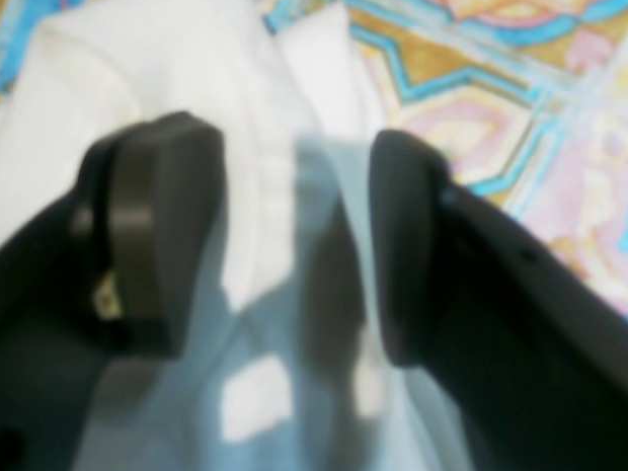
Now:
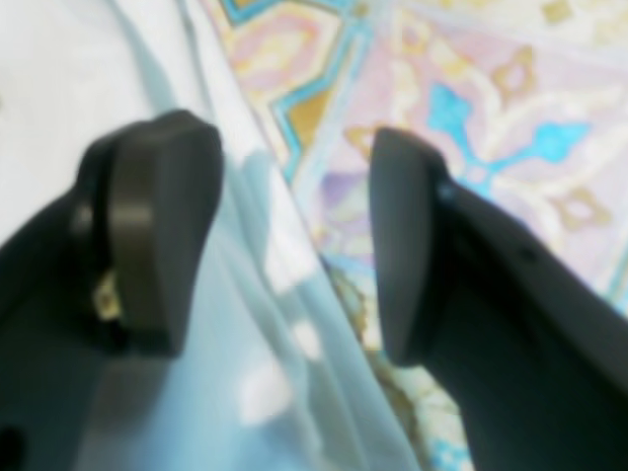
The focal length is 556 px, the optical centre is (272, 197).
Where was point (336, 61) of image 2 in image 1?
[521, 161]
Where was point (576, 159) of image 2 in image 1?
out of view
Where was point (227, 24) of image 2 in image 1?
[396, 101]
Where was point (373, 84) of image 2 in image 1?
[559, 193]
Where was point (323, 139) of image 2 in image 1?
hidden
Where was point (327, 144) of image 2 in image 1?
hidden
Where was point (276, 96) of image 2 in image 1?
hidden
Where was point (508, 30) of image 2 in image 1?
out of view
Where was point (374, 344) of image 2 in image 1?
out of view
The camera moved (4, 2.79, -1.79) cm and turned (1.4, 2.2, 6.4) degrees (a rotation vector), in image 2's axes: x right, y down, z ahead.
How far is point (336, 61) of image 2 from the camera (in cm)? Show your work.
Same point in image 1: (521, 161)
Lens distortion: small
Without the rotation = (521, 161) rotated by (-1.4, -2.2, -6.4) degrees = (491, 149)
Disparity in x = 491 − 336 = 155 px
Pixels from centre = 491 − 272 = 219 px
Depth = (focal length × move right − pixels from centre × move ahead) / disparity = (556 × 4 − 219 × (-1.79)) / 155 = (2224 − (-392.01)) / 155 = 2616.01 / 155 = 16.9 cm
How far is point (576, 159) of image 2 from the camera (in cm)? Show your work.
Same point in image 1: out of view, so can't triangulate
Depth by eye ≈ 15.8 cm
